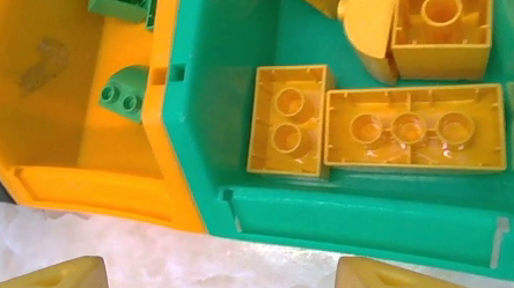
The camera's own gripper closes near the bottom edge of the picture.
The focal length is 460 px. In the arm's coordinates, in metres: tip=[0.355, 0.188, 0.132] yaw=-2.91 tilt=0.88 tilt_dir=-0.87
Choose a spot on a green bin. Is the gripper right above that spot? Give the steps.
Green bin: pixel (369, 224)
Where the gripper would land: (354, 265)
Error right in the image ≈ 0.016 m
Error up in the image ≈ 0.014 m
Image right, in the arm's axes = (cos(yaw), sin(yaw)) = (cos(-2.91), sin(-2.91)) = (-0.973, -0.230)
Image up, in the arm's axes = (-sin(yaw), cos(yaw)) = (0.230, -0.973)
Move = error right × image right + error up × image up = 0.016 × (-0.973, -0.230) + 0.014 × (0.230, -0.973) = (-0.012, -0.017) m
Target = tip + move = (0.355, 0.188) + (-0.012, -0.017) = (0.343, 0.171) m
Distance to move = √((-0.012)² + (-0.017)²) = 0.021 m
Lined up (within 0.02 m)? 0.021 ≥ 0.02, so no
